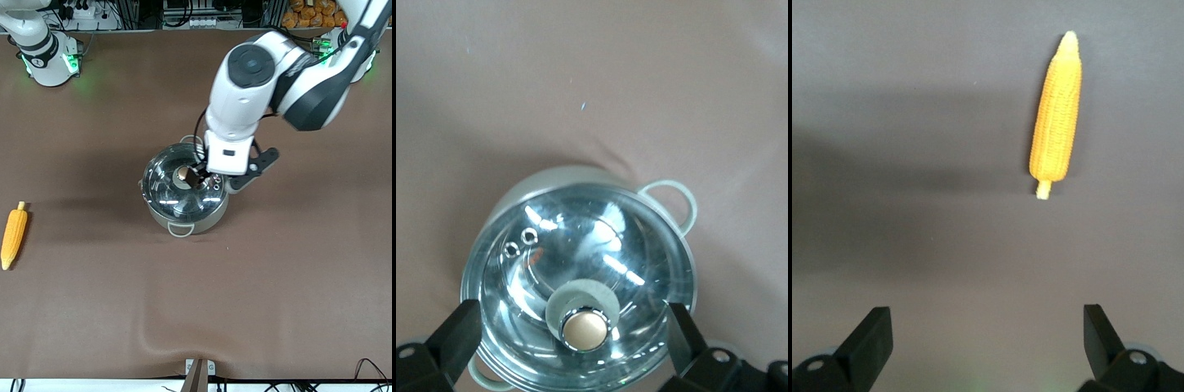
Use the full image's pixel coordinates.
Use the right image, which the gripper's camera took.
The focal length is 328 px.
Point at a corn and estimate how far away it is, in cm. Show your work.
Pixel: (1057, 114)
Endpoints: (1042, 199), (1072, 31)
Size in the image = √((1072 − 1042)² + (199 − 31)²) = 171 px
True size ≈ 20.8 cm
Depth = focal length × true size ÷ size in the image = 328 × 20.8 ÷ 171 = 39.9 cm
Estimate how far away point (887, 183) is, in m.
0.475
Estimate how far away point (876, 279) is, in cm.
53.3
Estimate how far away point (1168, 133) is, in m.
0.431
